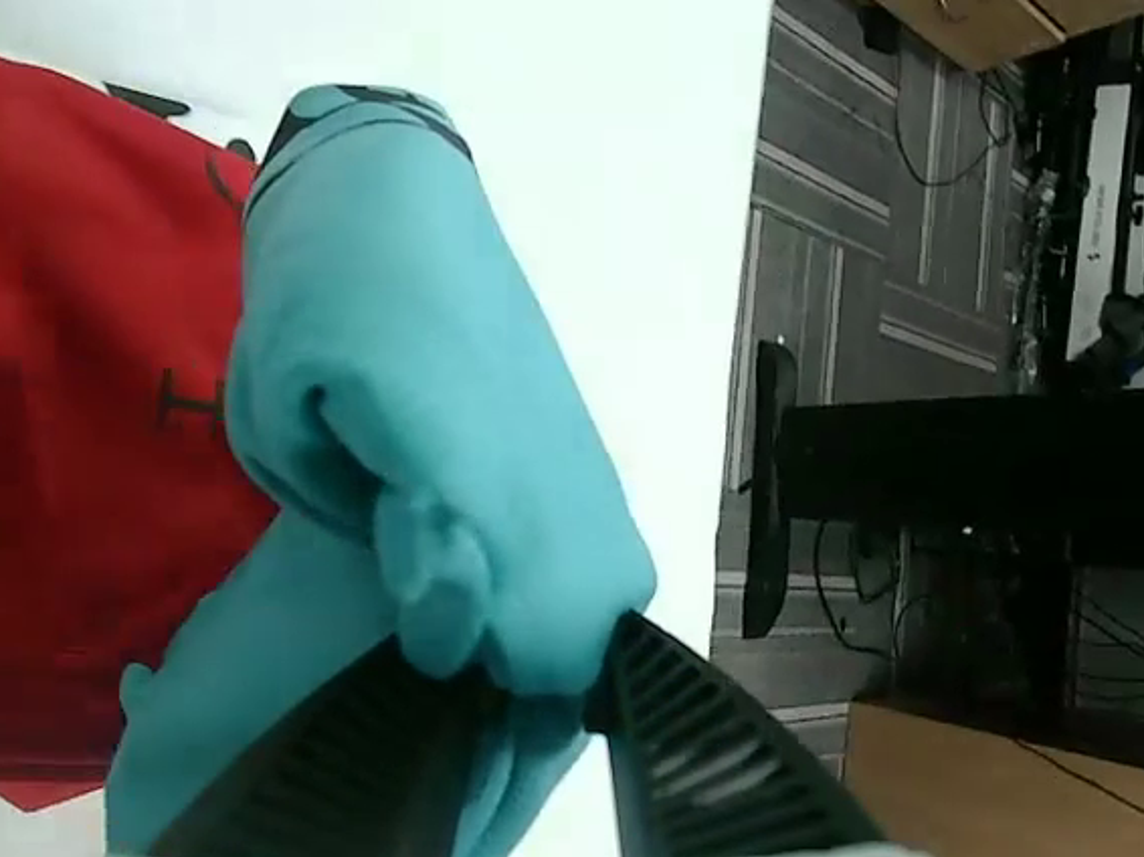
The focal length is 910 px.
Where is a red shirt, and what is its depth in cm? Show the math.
Pixel: (67, 405)
Opposite edges: (100, 91), (100, 785)
Apparent span = 785 - 91 = 694 px
Real span ≈ 16.6 cm
Distance = focal length × real span / apparent span = 910 × 16.6 / 694 = 21.8 cm
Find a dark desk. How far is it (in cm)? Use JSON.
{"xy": [997, 465], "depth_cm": 120.1}
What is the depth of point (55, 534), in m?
0.204
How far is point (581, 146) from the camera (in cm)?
36.0
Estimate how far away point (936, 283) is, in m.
1.782
